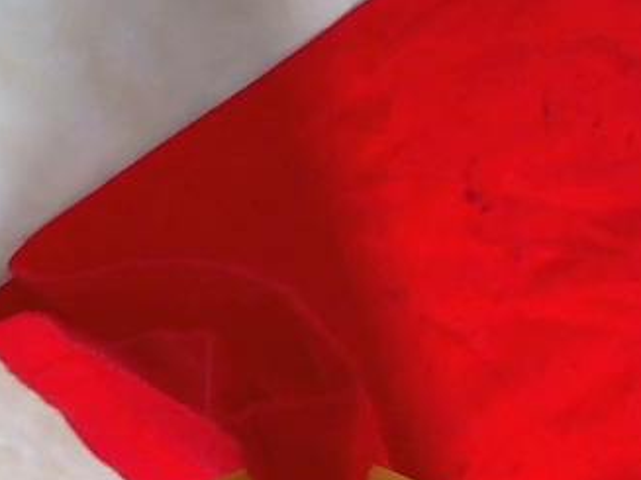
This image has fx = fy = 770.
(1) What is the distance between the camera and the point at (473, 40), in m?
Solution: It's about 0.222 m away.
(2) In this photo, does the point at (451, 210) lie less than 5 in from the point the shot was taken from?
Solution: nope
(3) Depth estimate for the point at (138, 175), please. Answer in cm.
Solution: The depth is 19.3 cm.
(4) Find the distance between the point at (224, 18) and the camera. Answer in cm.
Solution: Around 19.4 cm.
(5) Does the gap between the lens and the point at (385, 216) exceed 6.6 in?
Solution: yep
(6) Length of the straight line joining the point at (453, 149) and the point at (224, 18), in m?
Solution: My estimate is 0.077 m.
